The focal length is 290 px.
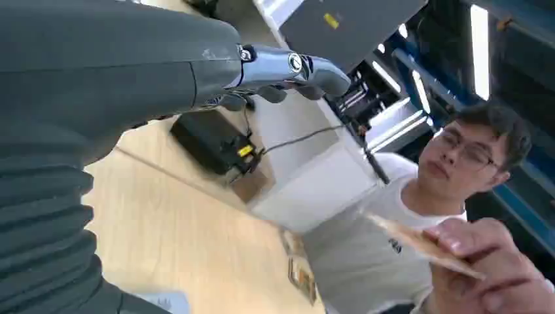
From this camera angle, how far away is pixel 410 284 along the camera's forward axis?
0.64 m

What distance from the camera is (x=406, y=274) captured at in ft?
2.12

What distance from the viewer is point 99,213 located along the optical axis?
0.31m

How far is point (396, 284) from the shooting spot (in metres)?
0.65

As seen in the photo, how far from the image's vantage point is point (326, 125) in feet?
1.92

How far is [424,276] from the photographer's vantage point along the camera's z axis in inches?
24.71

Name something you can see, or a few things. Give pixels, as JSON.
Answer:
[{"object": "card", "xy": [426, 247]}]

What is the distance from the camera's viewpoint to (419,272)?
0.63m

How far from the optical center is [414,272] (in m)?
0.64
